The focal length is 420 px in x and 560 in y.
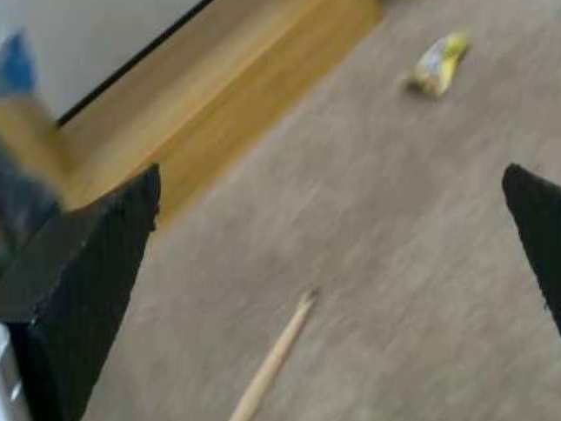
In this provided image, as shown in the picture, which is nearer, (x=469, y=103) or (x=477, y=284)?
(x=477, y=284)

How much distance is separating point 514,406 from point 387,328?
0.404ft

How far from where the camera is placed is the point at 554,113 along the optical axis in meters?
0.46

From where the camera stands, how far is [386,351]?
1.337 ft

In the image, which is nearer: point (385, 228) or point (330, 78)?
point (385, 228)

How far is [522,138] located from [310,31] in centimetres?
35.1

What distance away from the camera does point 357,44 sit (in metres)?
0.73

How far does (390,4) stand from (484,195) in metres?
0.44

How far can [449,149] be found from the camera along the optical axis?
1.677ft

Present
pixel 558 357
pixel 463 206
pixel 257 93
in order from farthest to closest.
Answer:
pixel 257 93
pixel 463 206
pixel 558 357

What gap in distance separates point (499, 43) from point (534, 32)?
44 millimetres

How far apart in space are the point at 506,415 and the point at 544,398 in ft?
0.10

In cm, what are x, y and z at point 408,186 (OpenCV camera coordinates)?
(15.7, -2.3, 51.2)

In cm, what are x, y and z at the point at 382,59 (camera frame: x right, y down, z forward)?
(17.3, -19.2, 69.9)

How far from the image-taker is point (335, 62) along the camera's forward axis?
2.360 ft

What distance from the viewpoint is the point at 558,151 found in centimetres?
43.2

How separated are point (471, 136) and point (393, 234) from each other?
138 mm

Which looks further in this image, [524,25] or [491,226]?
[524,25]

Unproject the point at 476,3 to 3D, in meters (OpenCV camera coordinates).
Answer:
(0.318, -0.252, 0.660)

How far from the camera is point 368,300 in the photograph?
450 millimetres

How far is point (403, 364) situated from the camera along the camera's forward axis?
1.288 feet

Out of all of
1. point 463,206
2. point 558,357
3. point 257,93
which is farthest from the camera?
point 257,93

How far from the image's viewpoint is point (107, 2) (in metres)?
1.08
